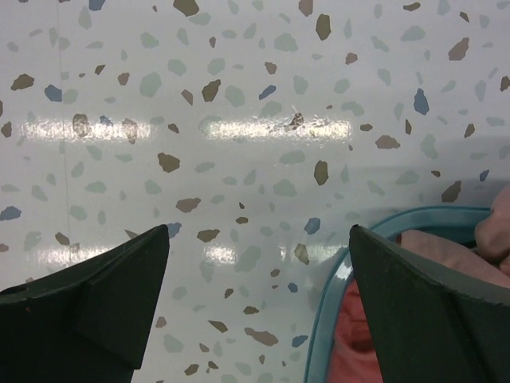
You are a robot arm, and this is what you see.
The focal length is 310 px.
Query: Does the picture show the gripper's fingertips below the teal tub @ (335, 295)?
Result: No.
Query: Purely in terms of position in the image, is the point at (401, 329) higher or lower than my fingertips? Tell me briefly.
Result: In the image, the point at (401, 329) appears lower than the fingertips.
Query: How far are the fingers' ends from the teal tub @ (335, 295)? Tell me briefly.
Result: About 7.9 cm straight-line.
